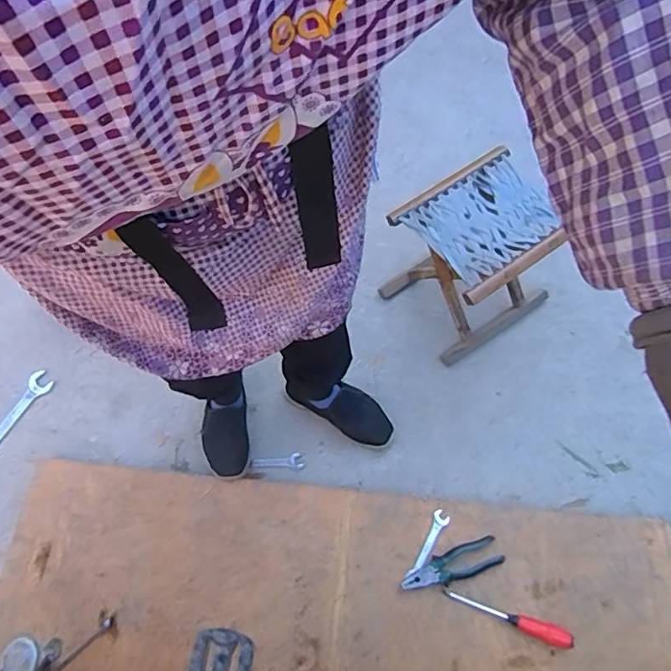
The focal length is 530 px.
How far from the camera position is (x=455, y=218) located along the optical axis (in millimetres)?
1045

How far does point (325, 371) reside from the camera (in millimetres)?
1045

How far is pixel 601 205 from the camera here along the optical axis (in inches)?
10.47

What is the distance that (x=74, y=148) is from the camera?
0.151 m

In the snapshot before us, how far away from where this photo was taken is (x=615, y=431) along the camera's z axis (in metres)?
1.110

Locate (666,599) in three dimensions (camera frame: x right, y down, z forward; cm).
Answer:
(58.2, 46.5, 96.4)

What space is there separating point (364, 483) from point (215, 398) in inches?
14.03

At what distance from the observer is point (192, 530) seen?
1.045 m

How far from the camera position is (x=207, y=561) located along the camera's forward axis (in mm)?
1019

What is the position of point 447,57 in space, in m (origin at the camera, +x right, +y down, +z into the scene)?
(0.316, -0.788, 1.519)

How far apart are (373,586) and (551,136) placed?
914 mm

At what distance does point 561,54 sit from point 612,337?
1.036m

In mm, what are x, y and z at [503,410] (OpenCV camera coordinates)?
(359, 161, 1159)

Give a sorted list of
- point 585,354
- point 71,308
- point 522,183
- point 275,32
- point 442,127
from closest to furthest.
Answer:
point 275,32
point 71,308
point 522,183
point 585,354
point 442,127

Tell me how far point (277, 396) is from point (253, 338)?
50.6cm

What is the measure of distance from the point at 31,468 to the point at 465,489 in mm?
927

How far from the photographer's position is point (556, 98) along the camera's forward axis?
0.884ft

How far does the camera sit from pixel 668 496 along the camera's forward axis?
3.444 feet

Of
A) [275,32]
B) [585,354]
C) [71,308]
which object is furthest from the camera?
[585,354]

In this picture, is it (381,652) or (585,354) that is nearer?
(381,652)

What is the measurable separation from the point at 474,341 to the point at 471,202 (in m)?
0.310

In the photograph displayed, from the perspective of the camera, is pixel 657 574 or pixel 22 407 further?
pixel 22 407

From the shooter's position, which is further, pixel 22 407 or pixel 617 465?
pixel 22 407
